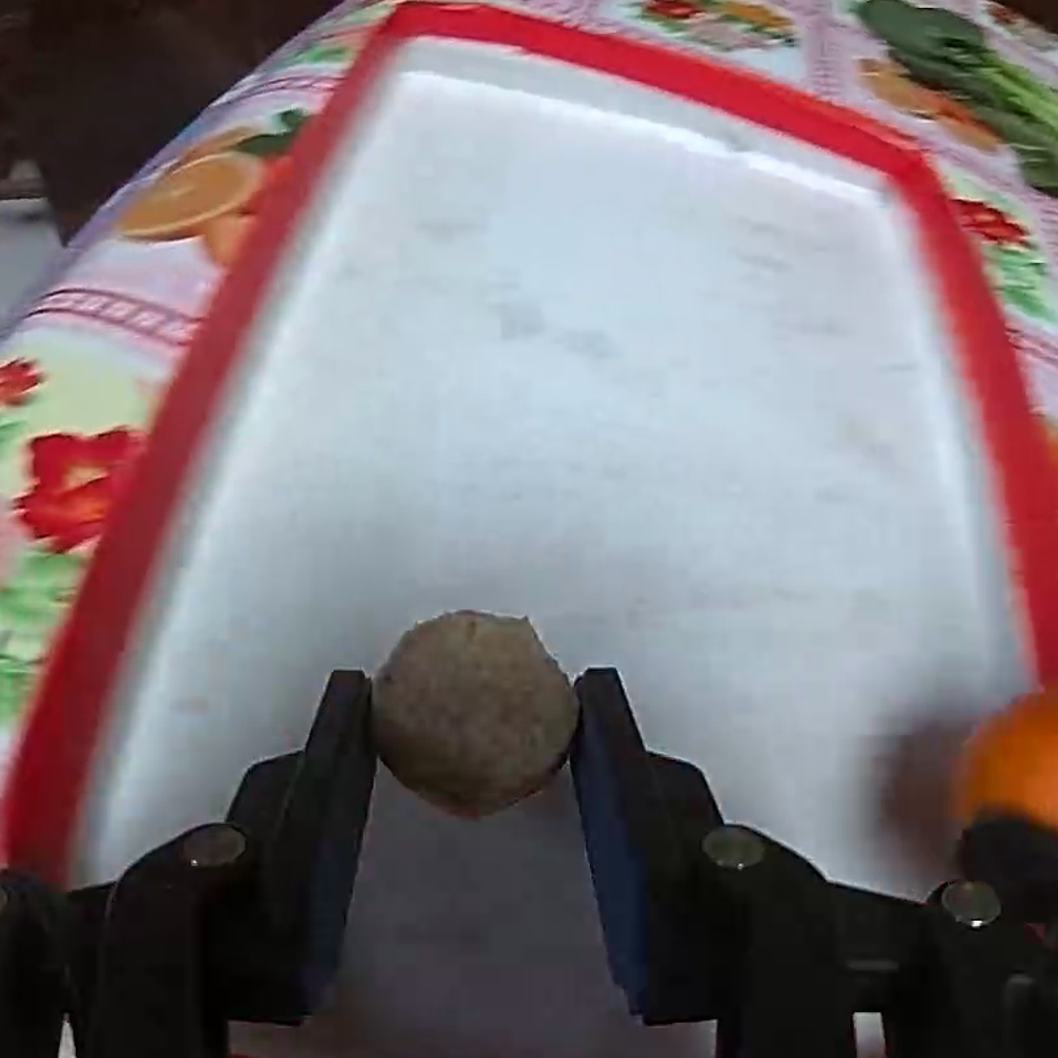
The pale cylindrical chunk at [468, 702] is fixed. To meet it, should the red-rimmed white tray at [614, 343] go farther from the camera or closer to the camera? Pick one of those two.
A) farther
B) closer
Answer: B)
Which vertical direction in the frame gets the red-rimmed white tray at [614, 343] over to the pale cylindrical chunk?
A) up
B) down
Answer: B)
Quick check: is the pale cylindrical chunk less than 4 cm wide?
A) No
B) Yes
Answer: B)
